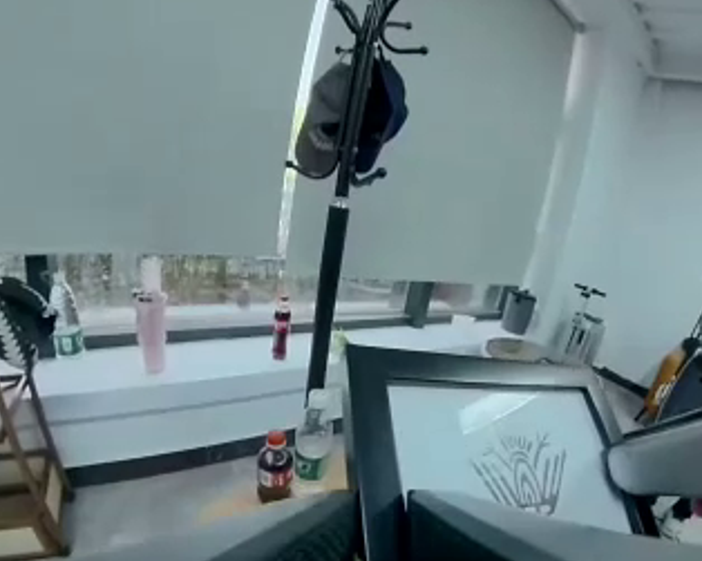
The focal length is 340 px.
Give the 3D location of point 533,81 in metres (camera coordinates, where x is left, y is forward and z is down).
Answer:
(-1.030, 1.709, -1.212)

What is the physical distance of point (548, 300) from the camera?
207.6cm

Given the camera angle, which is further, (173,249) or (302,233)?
(302,233)

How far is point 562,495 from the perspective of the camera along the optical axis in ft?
0.363

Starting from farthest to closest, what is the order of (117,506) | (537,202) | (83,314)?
(537,202), (83,314), (117,506)

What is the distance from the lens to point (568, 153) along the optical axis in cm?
194.5

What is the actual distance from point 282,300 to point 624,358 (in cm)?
292.2

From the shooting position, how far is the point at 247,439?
1.187 metres

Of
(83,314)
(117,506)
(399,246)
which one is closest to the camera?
(117,506)

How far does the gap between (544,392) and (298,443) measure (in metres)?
0.491

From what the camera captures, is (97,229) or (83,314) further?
(83,314)

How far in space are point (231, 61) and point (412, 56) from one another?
742 mm

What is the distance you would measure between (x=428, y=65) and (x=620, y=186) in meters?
2.029

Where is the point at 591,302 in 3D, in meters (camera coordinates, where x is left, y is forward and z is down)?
(-2.060, 2.471, 0.138)

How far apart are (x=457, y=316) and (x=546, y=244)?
86.3cm

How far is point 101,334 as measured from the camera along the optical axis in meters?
1.112

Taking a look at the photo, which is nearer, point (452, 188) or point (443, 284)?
point (452, 188)

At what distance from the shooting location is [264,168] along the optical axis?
3.872ft

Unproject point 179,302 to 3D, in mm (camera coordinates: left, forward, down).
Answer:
(714, 1344, 79)

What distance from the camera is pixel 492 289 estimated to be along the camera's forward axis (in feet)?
7.735

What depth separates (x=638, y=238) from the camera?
2.294 m

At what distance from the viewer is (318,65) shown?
116.0cm

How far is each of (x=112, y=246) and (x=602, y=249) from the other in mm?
3108
